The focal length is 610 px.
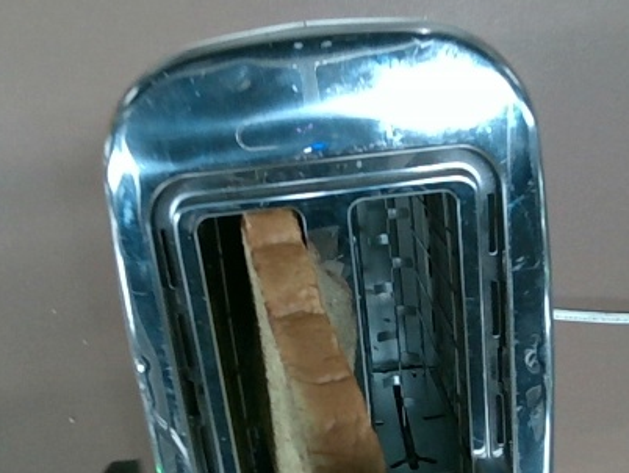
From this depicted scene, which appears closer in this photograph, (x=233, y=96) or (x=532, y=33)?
(x=233, y=96)

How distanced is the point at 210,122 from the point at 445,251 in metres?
0.097

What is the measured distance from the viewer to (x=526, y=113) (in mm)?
195

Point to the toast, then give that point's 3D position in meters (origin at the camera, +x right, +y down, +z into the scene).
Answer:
[312,376], at (0.000, 0.039, 0.167)

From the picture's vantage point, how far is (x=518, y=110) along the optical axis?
194 mm

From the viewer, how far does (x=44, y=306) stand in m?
0.406

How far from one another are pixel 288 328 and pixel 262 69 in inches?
3.19

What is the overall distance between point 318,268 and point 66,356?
10.43 inches

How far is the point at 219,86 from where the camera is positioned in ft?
0.636

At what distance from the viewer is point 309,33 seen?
19.5cm

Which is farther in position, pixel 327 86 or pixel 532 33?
pixel 532 33

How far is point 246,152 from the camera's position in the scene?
19.7 centimetres

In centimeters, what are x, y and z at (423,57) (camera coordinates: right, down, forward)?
(3.5, -5.7, 19.1)

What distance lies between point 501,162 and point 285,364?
96mm

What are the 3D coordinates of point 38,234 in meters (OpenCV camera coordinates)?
(-0.176, -0.001, 0.395)

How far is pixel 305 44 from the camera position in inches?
7.62

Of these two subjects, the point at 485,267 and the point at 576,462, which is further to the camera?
the point at 576,462

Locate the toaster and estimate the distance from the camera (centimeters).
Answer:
(330, 94), 19.3 centimeters

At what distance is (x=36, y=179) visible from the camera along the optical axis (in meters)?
0.387
